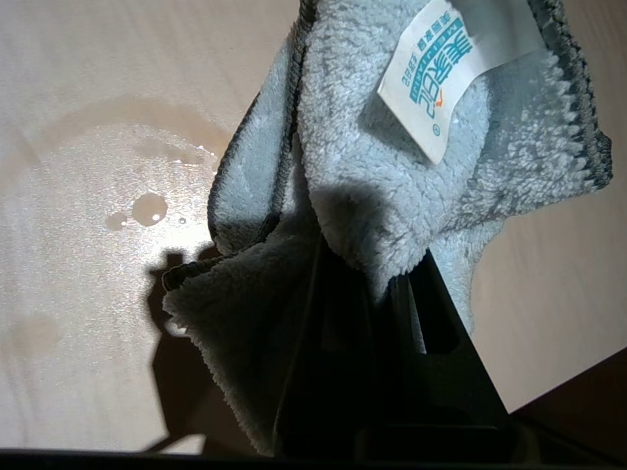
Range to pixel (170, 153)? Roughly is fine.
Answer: approx. 0.21 metres
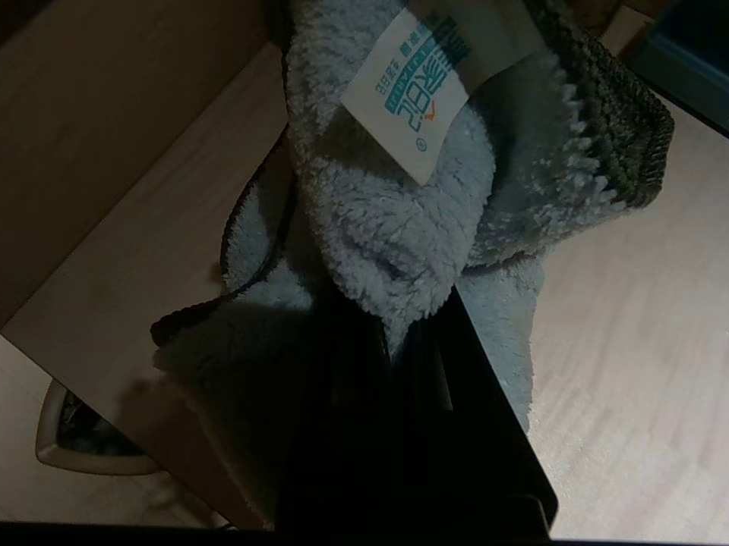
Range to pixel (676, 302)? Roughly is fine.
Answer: approx. 0.36 metres
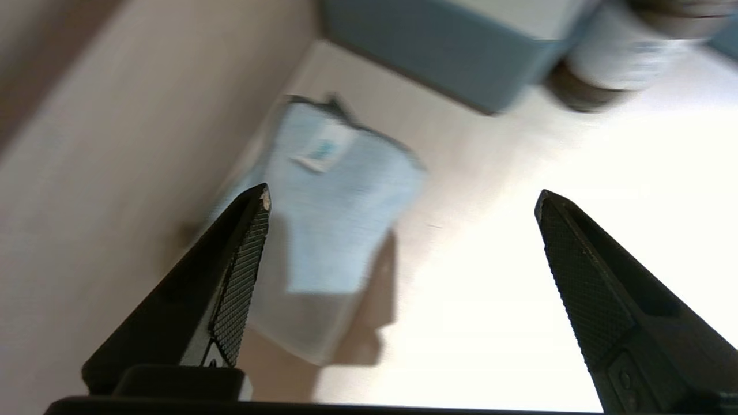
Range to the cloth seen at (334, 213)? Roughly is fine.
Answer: approx. 0.24 metres
